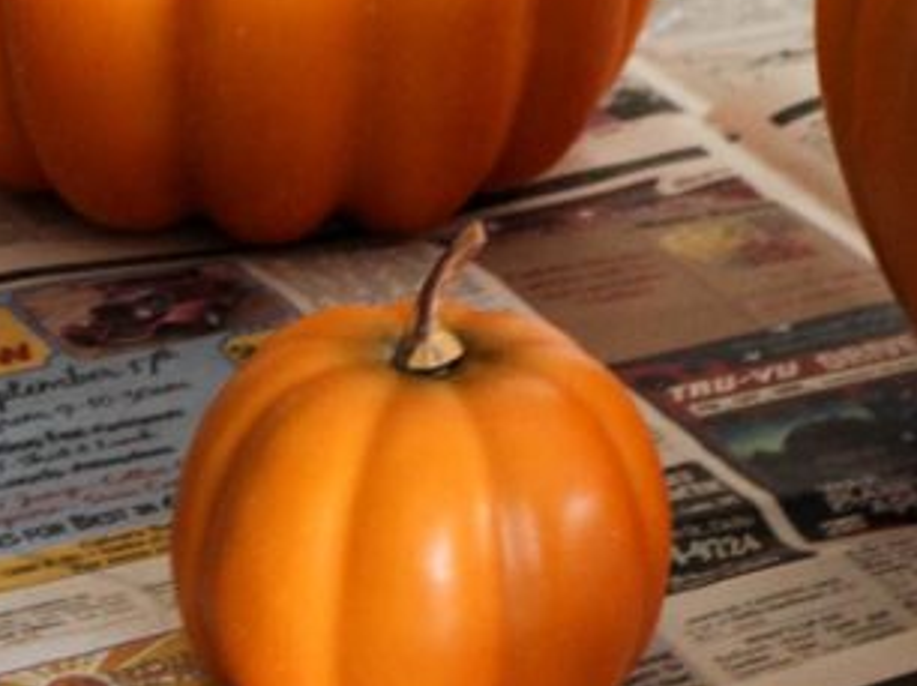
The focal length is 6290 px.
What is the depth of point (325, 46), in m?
1.506
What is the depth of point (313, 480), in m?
1.272
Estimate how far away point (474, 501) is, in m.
1.269
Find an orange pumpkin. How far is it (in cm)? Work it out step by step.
Location: (424, 531)
Endpoints: (172, 549), (669, 513)
Apparent size = sqrt((669 - 172)^2 + (549 - 513)^2) = 498 px
Real size: about 10.1 cm
Distance from the camera = focal length * real size / apparent size = 6290 * 10.1 / 498 = 127.6 cm
